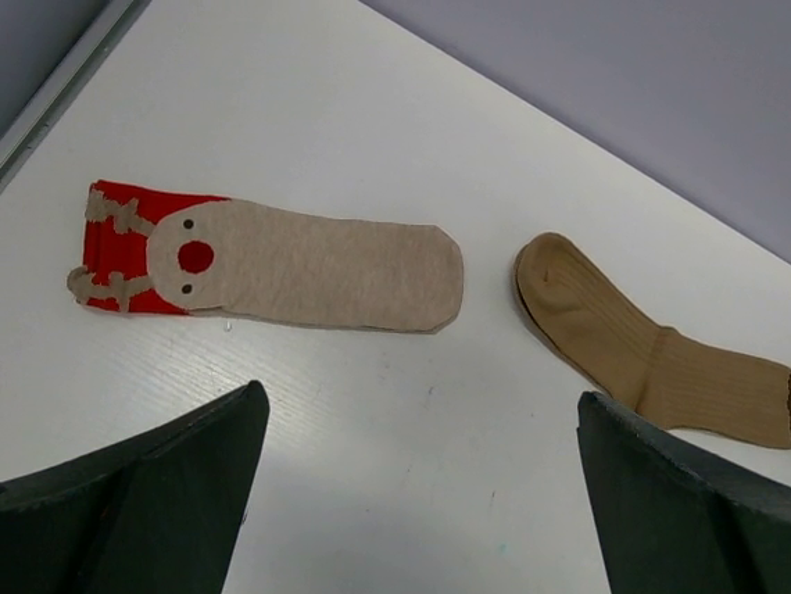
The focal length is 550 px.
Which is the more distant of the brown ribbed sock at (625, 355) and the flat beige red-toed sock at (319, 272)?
The brown ribbed sock
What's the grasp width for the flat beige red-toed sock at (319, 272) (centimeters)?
7.7 centimeters
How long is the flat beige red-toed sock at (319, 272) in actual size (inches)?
9.6 inches
